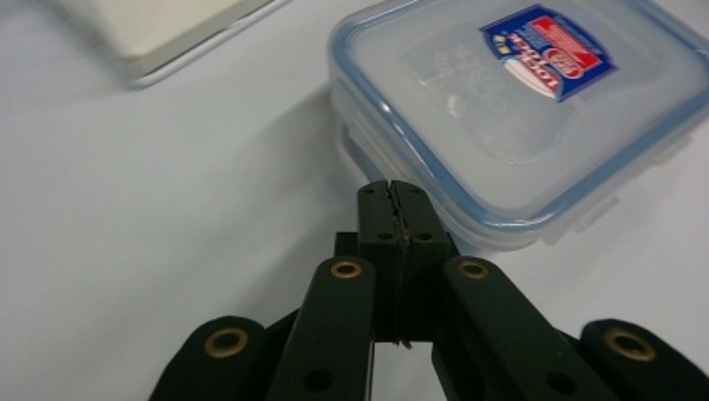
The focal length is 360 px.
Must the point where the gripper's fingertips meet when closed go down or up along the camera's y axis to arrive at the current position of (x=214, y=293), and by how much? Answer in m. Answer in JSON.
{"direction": "down", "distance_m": 0.025}

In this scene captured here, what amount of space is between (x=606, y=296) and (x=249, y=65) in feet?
0.598

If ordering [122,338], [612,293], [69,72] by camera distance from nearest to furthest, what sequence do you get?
[122,338]
[612,293]
[69,72]

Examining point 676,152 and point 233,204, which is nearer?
point 233,204

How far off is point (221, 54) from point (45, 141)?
8.3 centimetres

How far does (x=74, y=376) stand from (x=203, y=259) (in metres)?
0.050

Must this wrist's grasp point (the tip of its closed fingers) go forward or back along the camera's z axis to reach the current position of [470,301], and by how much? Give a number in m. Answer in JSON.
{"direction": "back", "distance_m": 0.052}

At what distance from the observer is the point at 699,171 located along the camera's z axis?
0.551 feet

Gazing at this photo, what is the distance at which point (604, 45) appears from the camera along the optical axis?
0.134 meters

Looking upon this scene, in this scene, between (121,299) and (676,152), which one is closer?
(121,299)

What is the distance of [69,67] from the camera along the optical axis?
0.165m

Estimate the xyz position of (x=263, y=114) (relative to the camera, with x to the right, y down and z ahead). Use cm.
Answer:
(-4.1, -3.9, 16.3)

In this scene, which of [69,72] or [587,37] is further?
[69,72]

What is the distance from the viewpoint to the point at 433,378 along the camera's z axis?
12.0 cm

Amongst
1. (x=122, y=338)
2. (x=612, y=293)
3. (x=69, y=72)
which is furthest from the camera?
(x=69, y=72)

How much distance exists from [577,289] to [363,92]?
0.109 meters

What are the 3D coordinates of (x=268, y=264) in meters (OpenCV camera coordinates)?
(-0.032, 0.023, 0.133)

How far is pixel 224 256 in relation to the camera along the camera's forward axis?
133 millimetres

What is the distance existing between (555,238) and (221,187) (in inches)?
5.25

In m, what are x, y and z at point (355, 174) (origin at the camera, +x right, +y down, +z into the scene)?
(0.000, -0.011, 0.152)

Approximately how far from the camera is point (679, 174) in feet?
0.545

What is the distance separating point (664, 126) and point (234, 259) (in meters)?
0.158

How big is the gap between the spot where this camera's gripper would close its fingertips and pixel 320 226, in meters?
0.036

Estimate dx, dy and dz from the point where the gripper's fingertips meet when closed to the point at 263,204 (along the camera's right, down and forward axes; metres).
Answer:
(-0.046, -0.006, 0.030)

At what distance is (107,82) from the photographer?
0.535 ft

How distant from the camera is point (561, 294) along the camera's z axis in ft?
0.447

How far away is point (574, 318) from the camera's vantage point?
0.435 feet
